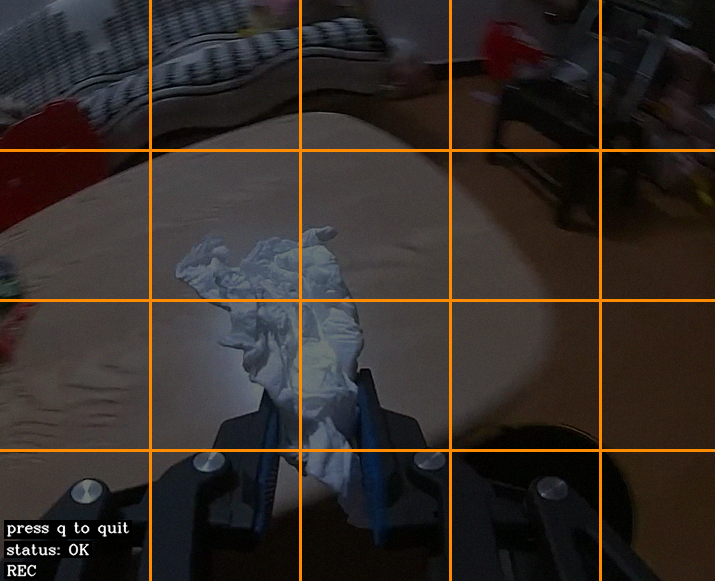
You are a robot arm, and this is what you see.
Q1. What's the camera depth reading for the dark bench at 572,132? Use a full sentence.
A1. The camera sees the dark bench at 572,132 at a depth of 34.2 in.

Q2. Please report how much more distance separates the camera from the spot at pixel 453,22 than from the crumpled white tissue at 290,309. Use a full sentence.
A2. Depth-wise, the spot at pixel 453,22 exceeds the crumpled white tissue at 290,309 by 62.7 in.

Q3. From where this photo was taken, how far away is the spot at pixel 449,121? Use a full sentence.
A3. The spot at pixel 449,121 appears at a camera distance of 60.0 in.

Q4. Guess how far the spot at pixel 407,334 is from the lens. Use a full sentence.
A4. The range from the camera to the spot at pixel 407,334 is 10.2 in.

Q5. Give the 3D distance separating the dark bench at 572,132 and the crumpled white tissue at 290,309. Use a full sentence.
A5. As the crow flies, the dark bench at 572,132 to the crumpled white tissue at 290,309 is 40.2 in.

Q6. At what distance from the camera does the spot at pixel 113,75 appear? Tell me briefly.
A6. The spot at pixel 113,75 sits 45.0 in from the camera.

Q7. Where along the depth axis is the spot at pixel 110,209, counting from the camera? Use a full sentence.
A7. The range from the camera to the spot at pixel 110,209 is 17.4 in.

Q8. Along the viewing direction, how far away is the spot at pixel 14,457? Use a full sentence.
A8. The spot at pixel 14,457 appears at a camera distance of 8.0 in.

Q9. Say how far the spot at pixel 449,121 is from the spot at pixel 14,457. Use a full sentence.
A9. The estimated distance from the spot at pixel 14,457 to the spot at pixel 449,121 is 66.3 in.

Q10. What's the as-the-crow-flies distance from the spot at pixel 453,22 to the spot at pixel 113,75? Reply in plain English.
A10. Straight-line distance, the spot at pixel 453,22 to the spot at pixel 113,75: 64.9 in.

